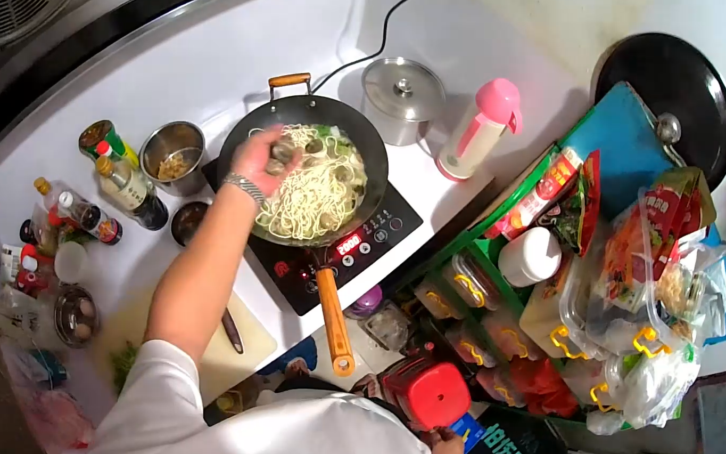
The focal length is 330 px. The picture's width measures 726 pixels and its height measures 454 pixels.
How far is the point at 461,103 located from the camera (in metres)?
0.782

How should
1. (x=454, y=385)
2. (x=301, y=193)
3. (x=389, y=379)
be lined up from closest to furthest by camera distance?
(x=301, y=193) → (x=454, y=385) → (x=389, y=379)

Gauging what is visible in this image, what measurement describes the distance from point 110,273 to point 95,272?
42 millimetres

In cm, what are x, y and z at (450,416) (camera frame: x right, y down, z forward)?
(35.1, 71.5, 106.0)

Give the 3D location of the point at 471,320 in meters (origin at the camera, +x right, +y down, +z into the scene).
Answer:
(0.326, 0.276, 0.910)

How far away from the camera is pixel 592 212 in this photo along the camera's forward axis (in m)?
0.515

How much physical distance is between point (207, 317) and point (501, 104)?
0.665 m

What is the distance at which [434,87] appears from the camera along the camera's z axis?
2.647 ft

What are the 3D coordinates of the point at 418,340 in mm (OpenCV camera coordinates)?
(237, 468, 1287)

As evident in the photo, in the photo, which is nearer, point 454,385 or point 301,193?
point 301,193

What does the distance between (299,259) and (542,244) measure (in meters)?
0.494

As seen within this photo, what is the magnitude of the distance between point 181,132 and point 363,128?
42.9cm

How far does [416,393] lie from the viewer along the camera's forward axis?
3.464 ft

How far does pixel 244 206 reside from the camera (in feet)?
1.385

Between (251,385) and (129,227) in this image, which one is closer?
(129,227)

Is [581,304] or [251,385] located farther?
[251,385]

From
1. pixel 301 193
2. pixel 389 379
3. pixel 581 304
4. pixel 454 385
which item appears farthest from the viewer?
pixel 389 379

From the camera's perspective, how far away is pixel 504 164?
80.1 cm

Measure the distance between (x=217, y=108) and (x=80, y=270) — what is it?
59.1 centimetres

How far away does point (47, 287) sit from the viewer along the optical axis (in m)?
0.510

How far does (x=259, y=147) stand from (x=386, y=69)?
1.674 feet

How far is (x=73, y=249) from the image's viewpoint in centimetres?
54.6

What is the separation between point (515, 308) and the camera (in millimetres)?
686
